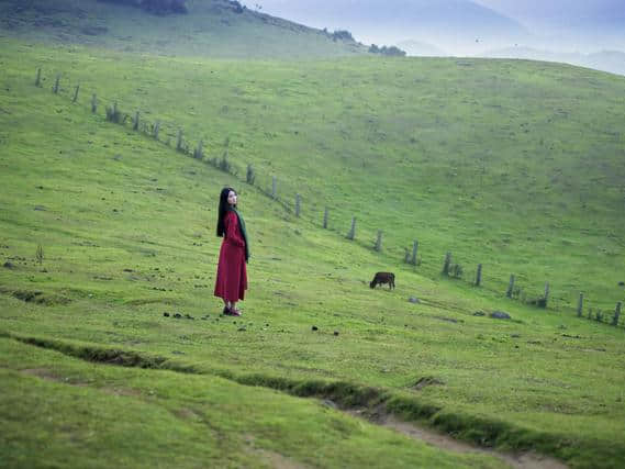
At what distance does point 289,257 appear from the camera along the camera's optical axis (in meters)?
45.7

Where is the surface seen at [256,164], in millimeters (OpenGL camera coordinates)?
(-4902, 6153, -69962)

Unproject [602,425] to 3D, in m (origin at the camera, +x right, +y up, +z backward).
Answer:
(5.14, -3.39, -14.13)

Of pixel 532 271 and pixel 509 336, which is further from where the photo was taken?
pixel 532 271

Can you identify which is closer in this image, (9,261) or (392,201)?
(9,261)

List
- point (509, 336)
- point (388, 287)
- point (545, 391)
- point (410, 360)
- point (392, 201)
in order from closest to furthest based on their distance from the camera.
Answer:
point (545, 391), point (410, 360), point (509, 336), point (388, 287), point (392, 201)

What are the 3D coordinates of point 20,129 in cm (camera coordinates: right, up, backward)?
(-2257, 814, -6183)

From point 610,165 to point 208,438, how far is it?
74.0 metres

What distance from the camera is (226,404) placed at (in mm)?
14218

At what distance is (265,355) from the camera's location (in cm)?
1908

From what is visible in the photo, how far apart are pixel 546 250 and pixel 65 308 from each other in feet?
151

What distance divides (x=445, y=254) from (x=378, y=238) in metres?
6.05

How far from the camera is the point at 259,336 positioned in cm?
2135

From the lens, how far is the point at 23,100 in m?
69.9

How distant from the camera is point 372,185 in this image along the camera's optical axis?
239 feet

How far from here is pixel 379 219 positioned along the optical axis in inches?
2561

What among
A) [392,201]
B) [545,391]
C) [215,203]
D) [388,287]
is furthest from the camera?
[392,201]

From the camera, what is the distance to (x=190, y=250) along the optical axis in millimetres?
40593

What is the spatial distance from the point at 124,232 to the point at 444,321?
18.5 m

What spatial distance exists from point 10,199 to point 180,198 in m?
12.7

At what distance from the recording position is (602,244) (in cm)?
6401

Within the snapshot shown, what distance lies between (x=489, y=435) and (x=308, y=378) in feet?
13.5

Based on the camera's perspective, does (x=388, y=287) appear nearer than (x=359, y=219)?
Yes
